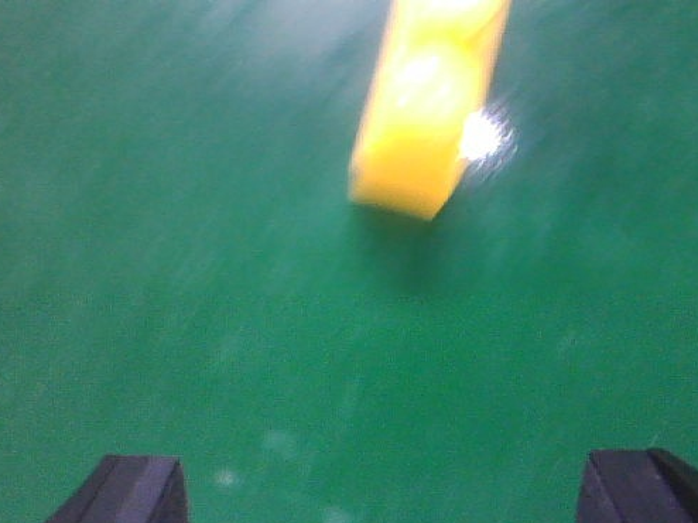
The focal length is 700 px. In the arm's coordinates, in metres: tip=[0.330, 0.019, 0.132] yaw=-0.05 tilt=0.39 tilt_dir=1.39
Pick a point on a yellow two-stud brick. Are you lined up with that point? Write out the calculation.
Yellow two-stud brick: at (441, 43)
Spot straight below the gripper: (360, 405)
Gap right in the picture ~ 0.020 m
Gap up in the picture ~ 0.111 m
Picture right, in the arm's axes = (cos(yaw), sin(yaw)) = (cos(-0.05), sin(-0.05)) = (0.999, -0.050)
Picture up, in the arm's axes = (-sin(yaw), cos(yaw)) = (0.050, 0.999)
Move = gap right * picture right + gap up * picture up = 0.020 * (0.999, -0.050) + 0.111 * (0.050, 0.999) = (0.026, 0.110) m
New position = tip + move = (0.330, 0.019) + (0.026, 0.110) = (0.356, 0.129) m
Length of the move = sqrt(0.026**2 + 0.110**2) = 0.113 m
Lined up (within 0.02 m)? 0.113 >= 0.02, so no
